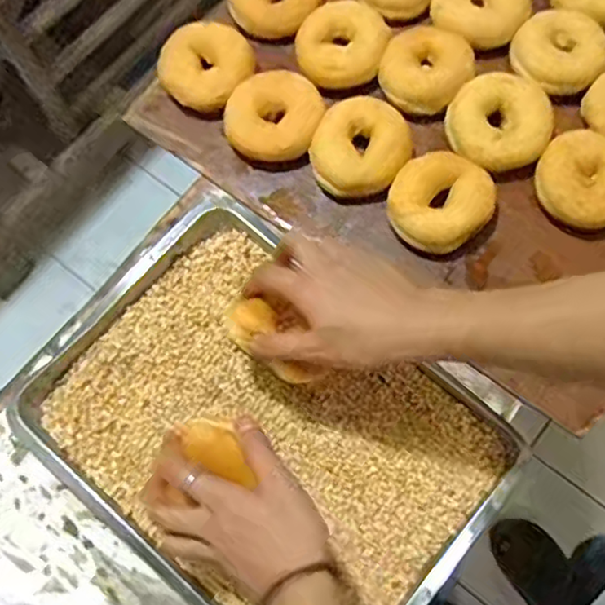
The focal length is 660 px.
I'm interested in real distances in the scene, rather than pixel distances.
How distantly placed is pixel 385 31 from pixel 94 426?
0.503 metres

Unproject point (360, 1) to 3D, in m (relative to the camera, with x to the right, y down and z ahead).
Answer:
(0.063, -0.323, 0.732)

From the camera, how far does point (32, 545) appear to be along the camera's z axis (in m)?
0.576

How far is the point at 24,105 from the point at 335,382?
43.69 inches

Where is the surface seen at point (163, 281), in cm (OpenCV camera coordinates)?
(-13.3, -1.9, 64.0)

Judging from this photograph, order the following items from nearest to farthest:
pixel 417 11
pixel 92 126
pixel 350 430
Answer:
pixel 350 430, pixel 417 11, pixel 92 126

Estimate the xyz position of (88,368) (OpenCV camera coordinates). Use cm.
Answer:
(-19.6, 6.1, 60.8)

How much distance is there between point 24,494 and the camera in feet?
1.944

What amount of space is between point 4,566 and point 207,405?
0.223 meters

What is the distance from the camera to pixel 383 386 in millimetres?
583

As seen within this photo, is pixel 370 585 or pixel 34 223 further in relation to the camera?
pixel 34 223

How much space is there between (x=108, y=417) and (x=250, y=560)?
0.764 feet

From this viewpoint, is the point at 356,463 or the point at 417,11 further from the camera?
the point at 417,11

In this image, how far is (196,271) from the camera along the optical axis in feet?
2.135

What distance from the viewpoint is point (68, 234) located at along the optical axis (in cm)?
159.4

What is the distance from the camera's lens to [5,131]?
1393 mm

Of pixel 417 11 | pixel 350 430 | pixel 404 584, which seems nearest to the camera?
pixel 404 584

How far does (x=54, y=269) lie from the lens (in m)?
1.581

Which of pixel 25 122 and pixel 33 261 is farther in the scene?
pixel 33 261

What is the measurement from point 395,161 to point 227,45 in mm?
226

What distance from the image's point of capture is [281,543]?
0.420 m

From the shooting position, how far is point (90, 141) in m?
1.555

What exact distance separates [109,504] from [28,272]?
1152 mm
